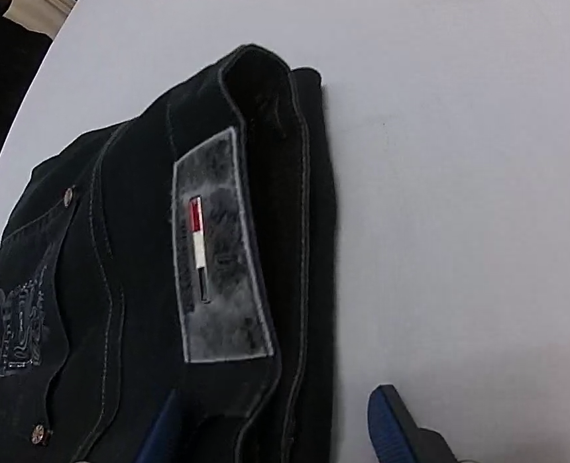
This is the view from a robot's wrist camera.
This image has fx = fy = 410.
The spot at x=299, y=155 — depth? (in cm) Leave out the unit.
13.7
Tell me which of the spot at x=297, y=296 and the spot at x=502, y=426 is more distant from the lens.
spot at x=297, y=296
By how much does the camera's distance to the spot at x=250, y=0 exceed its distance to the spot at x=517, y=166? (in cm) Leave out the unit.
12.1
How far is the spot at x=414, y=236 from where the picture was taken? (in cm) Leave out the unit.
12.4
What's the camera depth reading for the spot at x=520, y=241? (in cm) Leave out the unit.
10.6
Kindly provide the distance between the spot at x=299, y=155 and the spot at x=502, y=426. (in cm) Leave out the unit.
10.5
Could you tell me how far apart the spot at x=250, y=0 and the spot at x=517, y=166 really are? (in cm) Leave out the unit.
20.0
